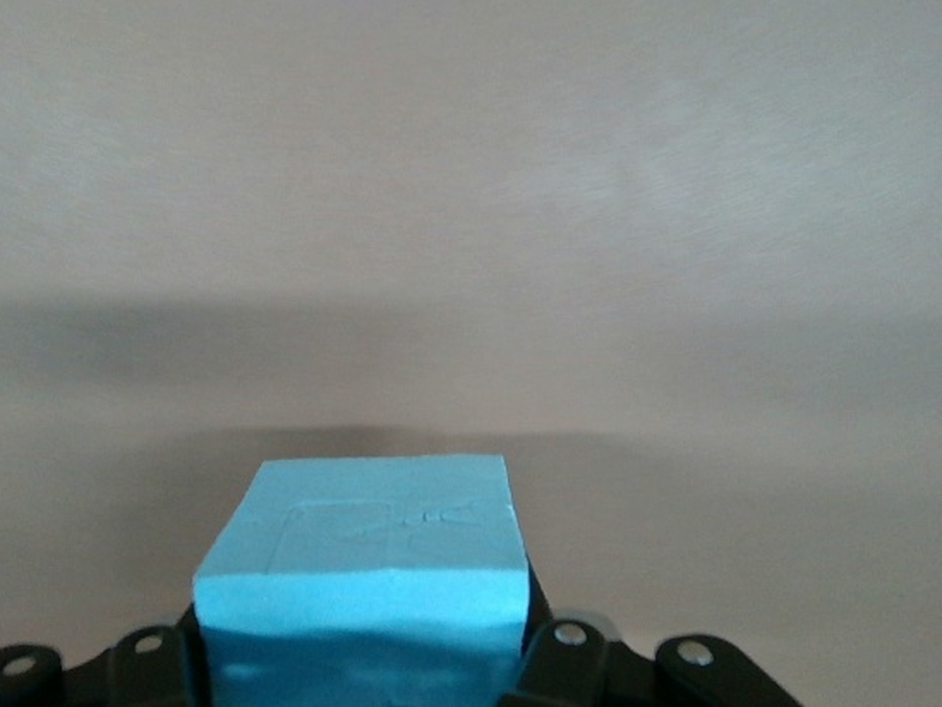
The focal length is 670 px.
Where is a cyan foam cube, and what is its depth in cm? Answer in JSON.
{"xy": [362, 584], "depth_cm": 12.1}
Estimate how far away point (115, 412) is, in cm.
23.7
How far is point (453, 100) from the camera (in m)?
0.224
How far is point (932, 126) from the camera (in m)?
0.221
